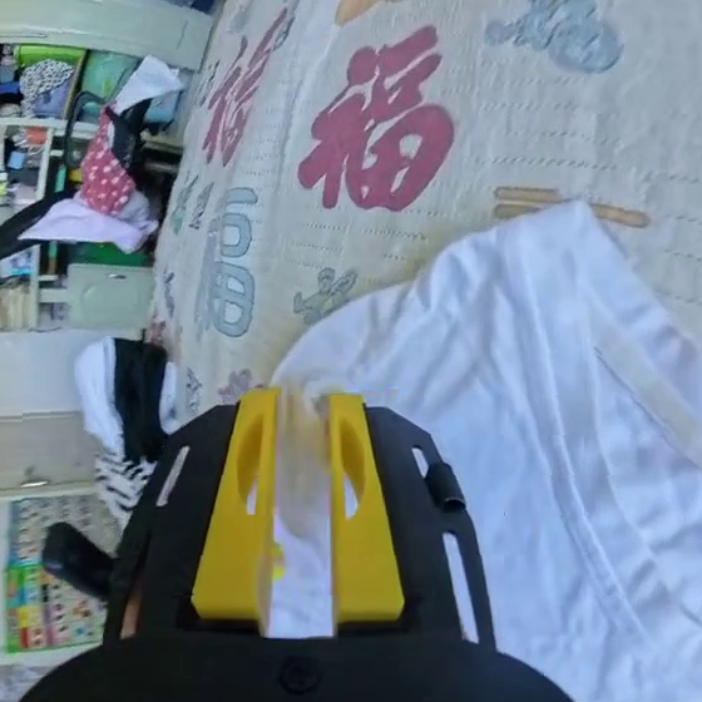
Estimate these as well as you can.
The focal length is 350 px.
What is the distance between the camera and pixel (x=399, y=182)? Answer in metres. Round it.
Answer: 0.18 metres
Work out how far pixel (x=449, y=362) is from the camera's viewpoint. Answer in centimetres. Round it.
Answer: 15 centimetres
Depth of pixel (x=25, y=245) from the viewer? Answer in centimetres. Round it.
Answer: 73 centimetres
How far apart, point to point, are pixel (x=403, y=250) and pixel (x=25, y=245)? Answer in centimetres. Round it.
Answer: 114 centimetres
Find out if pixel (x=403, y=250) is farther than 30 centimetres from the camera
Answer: nope
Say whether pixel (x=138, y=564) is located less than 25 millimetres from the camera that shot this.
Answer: nope
